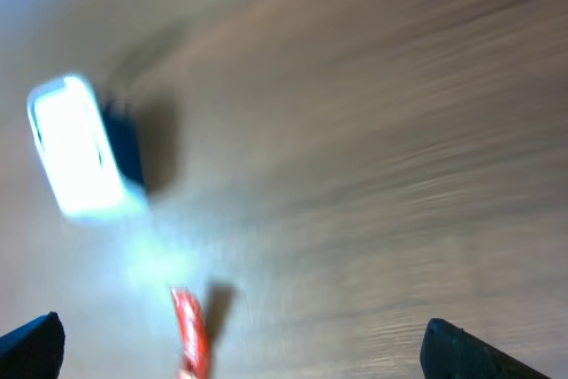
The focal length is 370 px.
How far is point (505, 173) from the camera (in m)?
0.290
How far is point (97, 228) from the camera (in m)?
0.442
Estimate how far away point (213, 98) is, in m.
0.398
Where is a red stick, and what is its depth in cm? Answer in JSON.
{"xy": [190, 342], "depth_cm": 36.6}
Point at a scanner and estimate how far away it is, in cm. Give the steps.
Location: (79, 148)
Opposite edges: (41, 159), (135, 134)
Apparent span = √((135 - 41)² + (159 - 134)²) = 97 px
True span ≈ 9.9 cm
Distance = focal length × true span / apparent span = 370 × 9.9 / 97 = 37.8 cm
